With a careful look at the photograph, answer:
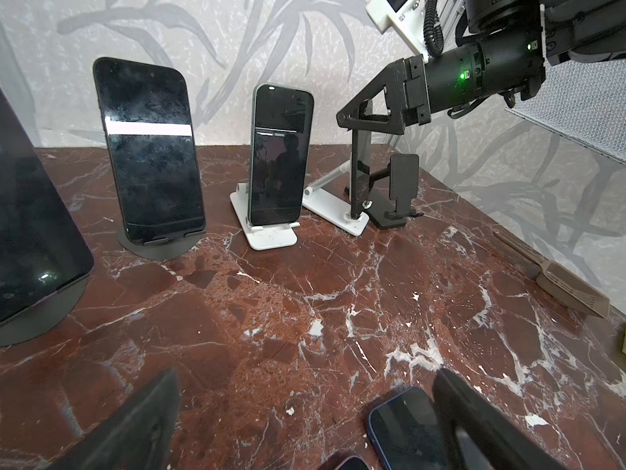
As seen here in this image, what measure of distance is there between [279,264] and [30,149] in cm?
23.0

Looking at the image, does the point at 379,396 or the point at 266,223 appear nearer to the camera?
the point at 379,396

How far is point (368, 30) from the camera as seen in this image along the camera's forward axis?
578 mm

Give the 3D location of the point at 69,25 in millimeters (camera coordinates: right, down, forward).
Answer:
(-304, -244, 317)

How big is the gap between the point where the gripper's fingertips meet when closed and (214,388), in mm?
151

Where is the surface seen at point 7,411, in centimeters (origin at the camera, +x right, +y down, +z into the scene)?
(-19.6, 10.5, 16.3)

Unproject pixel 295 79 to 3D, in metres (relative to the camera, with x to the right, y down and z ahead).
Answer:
(-0.038, -0.302, 0.545)

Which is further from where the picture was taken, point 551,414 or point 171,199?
point 551,414

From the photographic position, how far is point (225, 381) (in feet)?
0.704

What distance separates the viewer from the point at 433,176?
719 millimetres

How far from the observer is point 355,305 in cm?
31.4

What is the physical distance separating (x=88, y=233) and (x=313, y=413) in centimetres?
28.0

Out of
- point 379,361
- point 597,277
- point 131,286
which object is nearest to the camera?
point 131,286

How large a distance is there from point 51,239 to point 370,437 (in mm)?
280

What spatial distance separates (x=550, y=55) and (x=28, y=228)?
439 mm

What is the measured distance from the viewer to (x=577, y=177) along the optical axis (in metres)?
0.563

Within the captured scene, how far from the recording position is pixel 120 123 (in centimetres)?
21.8

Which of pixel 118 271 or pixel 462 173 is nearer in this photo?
pixel 118 271

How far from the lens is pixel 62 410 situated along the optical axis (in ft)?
0.562

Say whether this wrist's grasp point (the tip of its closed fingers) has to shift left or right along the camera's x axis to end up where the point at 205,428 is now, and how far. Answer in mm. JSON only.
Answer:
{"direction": "left", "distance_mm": 76}

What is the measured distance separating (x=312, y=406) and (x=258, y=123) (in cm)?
25.4

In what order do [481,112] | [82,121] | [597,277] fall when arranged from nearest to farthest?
1. [82,121]
2. [597,277]
3. [481,112]

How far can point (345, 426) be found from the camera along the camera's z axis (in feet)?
0.717

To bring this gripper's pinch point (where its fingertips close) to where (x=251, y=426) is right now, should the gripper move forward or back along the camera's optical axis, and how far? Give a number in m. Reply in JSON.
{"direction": "forward", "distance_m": 0.103}

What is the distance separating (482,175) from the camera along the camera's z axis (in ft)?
2.259

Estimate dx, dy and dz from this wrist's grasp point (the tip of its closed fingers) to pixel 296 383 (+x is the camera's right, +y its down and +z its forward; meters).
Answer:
(-0.013, 0.072, 0.135)

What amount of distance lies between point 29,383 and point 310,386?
20.3cm
